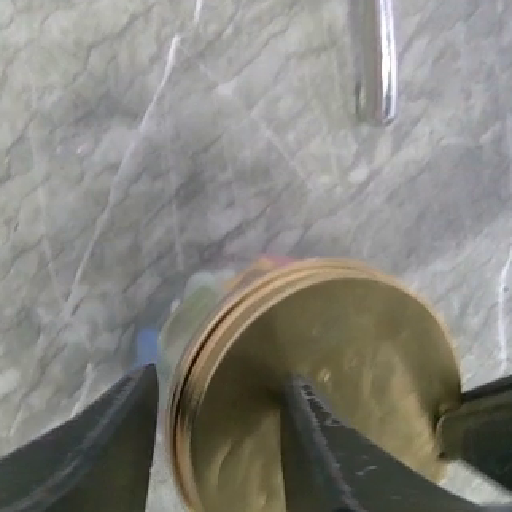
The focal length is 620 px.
* **the gold lid at <333, 321> L-R distance from jaws:** Right: 2.8cm
* **end effector to the gold lid at <333, 321> axial:** 1.5cm
